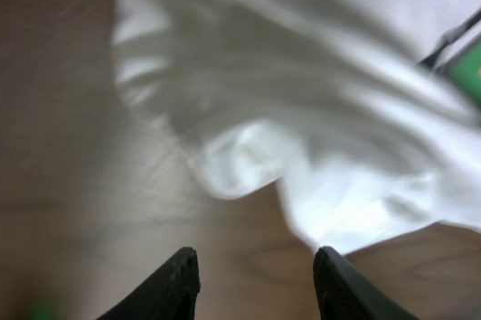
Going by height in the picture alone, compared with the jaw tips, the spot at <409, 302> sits lower.
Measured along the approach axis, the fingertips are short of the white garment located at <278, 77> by 8.4 centimetres.
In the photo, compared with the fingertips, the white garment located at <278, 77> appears higher.
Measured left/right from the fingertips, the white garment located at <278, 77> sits 1.1 centimetres to the right.
